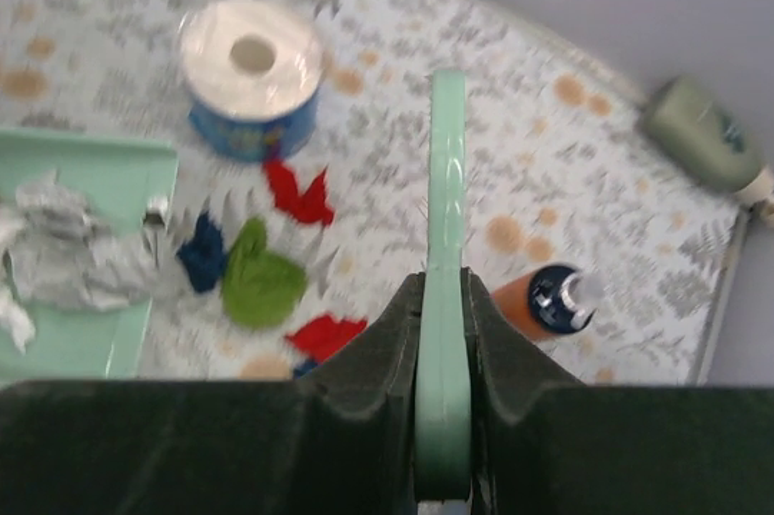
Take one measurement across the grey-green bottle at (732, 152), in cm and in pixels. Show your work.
Physical size ≈ 8.0 cm
Endpoints: (700, 185), (751, 134)
Size in pixels = √((751 − 700)² + (185 − 134)²) = 72 px
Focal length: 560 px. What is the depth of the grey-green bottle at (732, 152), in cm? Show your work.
Depth = focal length × physical size / size in pixels = 560 × 8.0 / 72 = 62.2 cm
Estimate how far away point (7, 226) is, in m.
0.307
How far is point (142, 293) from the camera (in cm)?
30.7
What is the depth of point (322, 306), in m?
0.502
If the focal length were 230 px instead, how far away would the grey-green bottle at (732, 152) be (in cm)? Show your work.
Depth = focal length × physical size / size in pixels = 230 × 8.0 / 72 = 25.6 cm
